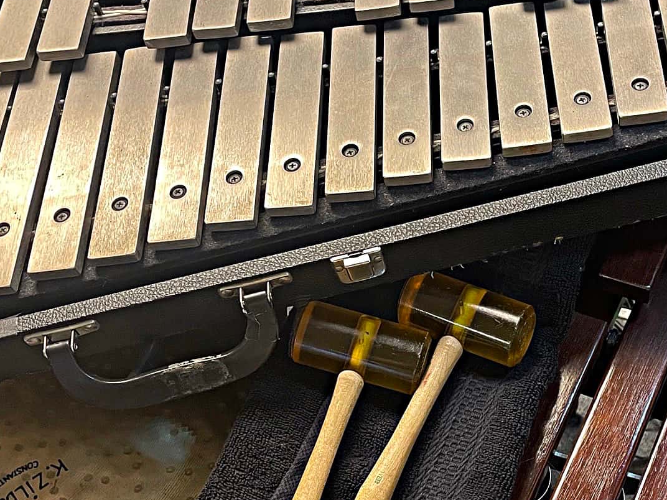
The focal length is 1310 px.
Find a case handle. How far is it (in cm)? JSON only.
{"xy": [168, 374], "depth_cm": 81.9}
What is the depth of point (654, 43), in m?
0.843
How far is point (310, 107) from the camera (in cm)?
84.0
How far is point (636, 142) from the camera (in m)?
0.815
